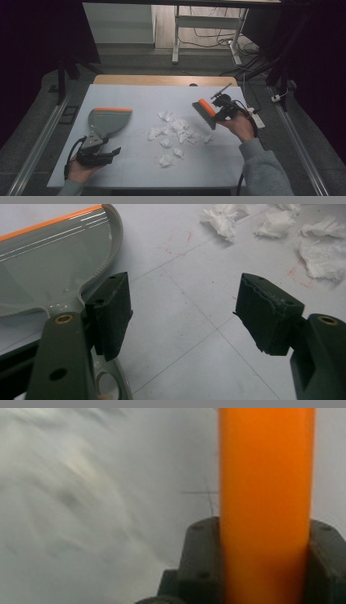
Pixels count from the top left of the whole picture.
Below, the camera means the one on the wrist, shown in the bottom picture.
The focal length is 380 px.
Operator: how far is it the brush at (268, 451) to pixel (21, 419)
Robot: roughly 16.7 cm
Operator: how far is it pixel (308, 575) to pixel (70, 433)
Robot: roughly 16.0 cm
Operator: how far is it pixel (271, 533) to pixel (278, 505)
Robot: roughly 0.7 cm
Operator: how far is it pixel (170, 496) to pixel (235, 596)
Robot: roughly 11.7 cm
Operator: Can you tell if the brush at (268, 451) is more than 3 cm away from the camera?
Robot: yep
Operator: Tell me the distance from the viewpoint to pixel (21, 419).
Robot: roughly 21.2 cm
Operator: farther from camera: pixel (235, 596) than pixel (70, 433)?
Robot: nope
